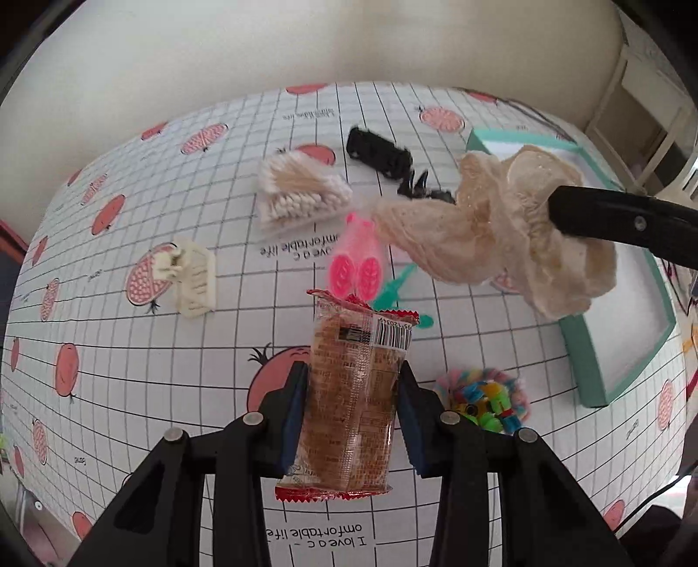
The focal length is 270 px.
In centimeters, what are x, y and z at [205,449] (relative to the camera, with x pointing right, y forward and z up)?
(-4.4, 6.5, -4.6)

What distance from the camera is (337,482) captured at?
0.098 metres

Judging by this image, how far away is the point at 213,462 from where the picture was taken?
0.063 m

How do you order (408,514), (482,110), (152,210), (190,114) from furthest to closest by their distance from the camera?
(190,114), (482,110), (152,210), (408,514)

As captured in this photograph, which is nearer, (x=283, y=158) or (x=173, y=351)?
(x=173, y=351)

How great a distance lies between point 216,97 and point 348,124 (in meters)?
0.329

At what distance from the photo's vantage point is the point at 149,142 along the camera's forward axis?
0.309m

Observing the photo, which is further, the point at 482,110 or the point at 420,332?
the point at 482,110

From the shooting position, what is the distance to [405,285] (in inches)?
7.63

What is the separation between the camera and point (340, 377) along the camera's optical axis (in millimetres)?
106

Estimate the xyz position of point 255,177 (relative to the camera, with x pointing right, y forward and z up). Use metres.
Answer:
(-0.094, 0.243, 0.126)

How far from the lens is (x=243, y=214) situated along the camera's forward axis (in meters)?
0.225

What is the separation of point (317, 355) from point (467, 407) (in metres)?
0.092

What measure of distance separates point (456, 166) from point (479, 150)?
1.28 inches

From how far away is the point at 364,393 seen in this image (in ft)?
0.348

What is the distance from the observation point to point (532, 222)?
6.7 centimetres

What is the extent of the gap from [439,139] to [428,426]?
30.5cm

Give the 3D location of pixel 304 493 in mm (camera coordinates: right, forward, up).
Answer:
(-20, 98, -88)

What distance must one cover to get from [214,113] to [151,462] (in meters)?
0.463

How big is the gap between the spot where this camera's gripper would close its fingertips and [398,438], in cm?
6.8

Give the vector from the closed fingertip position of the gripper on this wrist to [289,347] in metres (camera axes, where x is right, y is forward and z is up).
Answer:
(-0.040, 0.049, 0.002)

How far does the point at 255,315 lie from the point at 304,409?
0.341 feet

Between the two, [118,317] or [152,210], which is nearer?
[118,317]

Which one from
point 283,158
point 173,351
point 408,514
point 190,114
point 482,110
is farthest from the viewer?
point 190,114

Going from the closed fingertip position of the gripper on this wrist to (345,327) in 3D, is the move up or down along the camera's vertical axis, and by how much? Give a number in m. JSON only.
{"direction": "up", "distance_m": 0.024}

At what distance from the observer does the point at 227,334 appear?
184 millimetres

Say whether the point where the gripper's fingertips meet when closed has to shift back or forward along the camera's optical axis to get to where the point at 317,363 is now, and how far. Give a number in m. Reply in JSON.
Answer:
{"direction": "back", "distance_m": 0.021}
